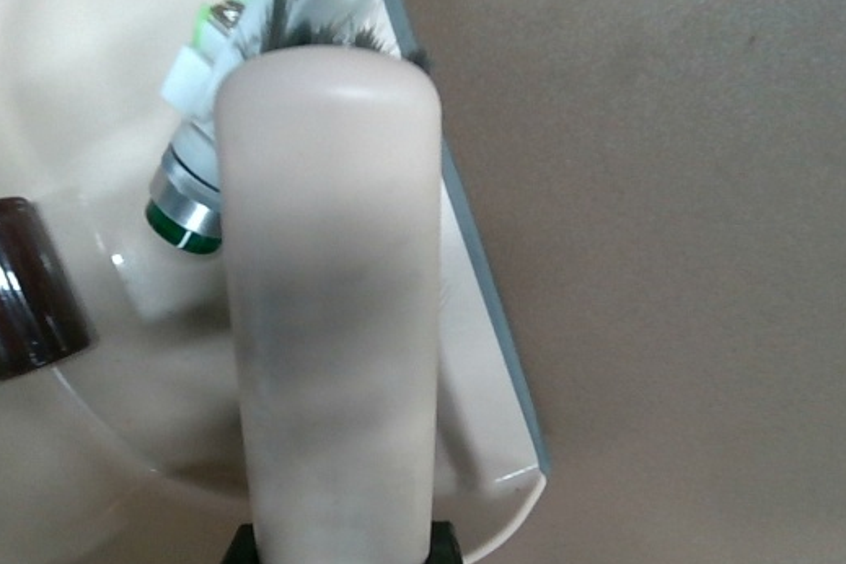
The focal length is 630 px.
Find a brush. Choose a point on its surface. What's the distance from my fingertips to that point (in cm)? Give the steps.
Where the fingertips would meet: pixel (345, 554), depth ≈ 16.4 cm
Brush: pixel (334, 341), depth ≈ 11.7 cm
Ahead = object depth - fingertip depth = 11.7 - 16.4 = -4.7 cm
Right of the fingertips ≈ 0.1 cm
Down from the fingertips ≈ -5.7 cm
Straight-line distance = √(ahead² + right² + down²) = √((-4.7)² + 0.1² + (-5.7)²) = 7.4 cm
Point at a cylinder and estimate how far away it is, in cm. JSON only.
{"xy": [8, 287], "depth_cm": 19.3}
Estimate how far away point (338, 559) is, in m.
0.129
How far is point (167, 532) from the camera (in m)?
0.209
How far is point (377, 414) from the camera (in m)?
0.123
